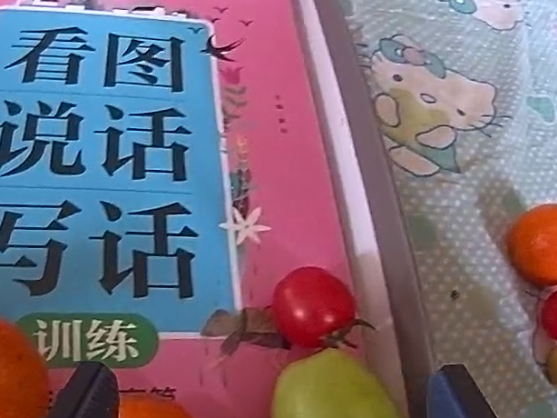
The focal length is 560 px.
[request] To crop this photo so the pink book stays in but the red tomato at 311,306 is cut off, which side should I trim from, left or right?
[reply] right
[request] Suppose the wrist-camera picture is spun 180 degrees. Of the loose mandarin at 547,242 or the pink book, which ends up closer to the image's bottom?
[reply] the pink book
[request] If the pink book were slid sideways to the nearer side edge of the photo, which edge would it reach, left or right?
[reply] left
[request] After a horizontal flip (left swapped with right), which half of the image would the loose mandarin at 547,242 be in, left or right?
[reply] left
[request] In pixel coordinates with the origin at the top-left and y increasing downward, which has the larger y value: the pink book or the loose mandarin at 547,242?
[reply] the loose mandarin
